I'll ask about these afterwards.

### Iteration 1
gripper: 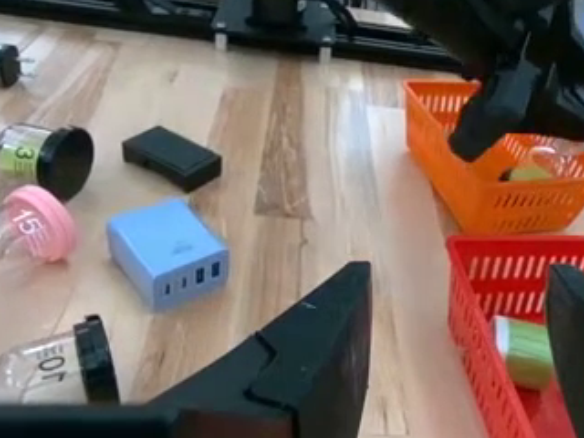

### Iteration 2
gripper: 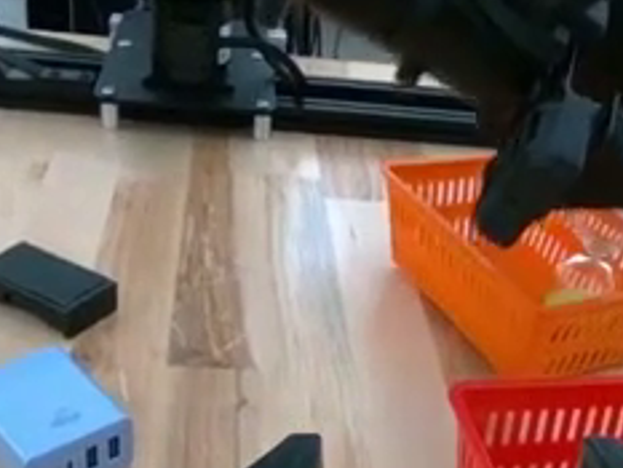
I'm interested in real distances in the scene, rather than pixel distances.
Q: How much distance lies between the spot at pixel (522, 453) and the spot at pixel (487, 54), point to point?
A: About 16.3 centimetres
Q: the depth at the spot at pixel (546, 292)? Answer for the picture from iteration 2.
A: About 48.6 centimetres
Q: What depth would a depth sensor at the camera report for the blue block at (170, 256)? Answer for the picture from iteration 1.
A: About 33.5 centimetres
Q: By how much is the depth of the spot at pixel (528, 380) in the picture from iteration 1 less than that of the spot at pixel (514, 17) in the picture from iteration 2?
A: 6.6 centimetres
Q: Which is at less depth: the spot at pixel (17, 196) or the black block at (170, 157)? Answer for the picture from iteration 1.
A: The spot at pixel (17, 196)
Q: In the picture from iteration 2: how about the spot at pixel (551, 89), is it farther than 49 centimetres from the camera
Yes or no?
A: No
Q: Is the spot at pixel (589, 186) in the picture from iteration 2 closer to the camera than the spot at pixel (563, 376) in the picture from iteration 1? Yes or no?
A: No
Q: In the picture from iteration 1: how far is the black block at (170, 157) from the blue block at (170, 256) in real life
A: About 11.7 centimetres
